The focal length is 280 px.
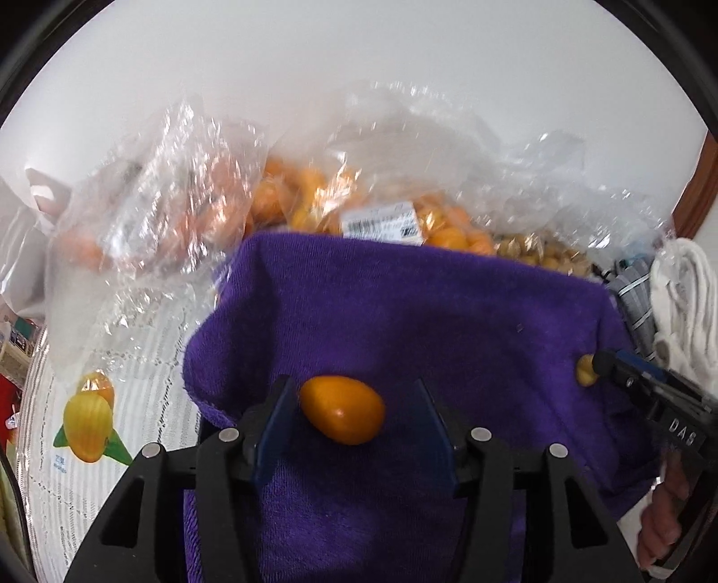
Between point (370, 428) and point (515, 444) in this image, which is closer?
point (370, 428)

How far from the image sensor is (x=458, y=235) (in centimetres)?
20.8

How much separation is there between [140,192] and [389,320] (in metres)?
0.20

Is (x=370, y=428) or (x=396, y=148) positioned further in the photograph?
(x=396, y=148)

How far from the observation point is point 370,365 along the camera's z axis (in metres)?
0.16

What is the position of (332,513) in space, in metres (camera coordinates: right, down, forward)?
(-0.011, 0.098, 0.107)

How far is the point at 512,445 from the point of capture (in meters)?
0.14

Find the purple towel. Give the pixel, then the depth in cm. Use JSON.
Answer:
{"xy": [404, 323], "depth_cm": 17.5}

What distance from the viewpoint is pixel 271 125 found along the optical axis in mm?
190

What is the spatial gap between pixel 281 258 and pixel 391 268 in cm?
6.9

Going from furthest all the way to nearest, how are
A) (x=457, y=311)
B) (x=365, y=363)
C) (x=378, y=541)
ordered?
(x=457, y=311)
(x=365, y=363)
(x=378, y=541)

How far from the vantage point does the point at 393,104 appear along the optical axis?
0.566 ft

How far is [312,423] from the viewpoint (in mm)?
122

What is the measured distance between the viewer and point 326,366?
0.15 m

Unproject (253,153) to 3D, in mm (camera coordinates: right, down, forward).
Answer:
(-76, -118, 173)

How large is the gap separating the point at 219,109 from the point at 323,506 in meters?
0.31

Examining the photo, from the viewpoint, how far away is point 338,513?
107mm

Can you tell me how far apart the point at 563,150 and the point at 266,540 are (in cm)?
34.8
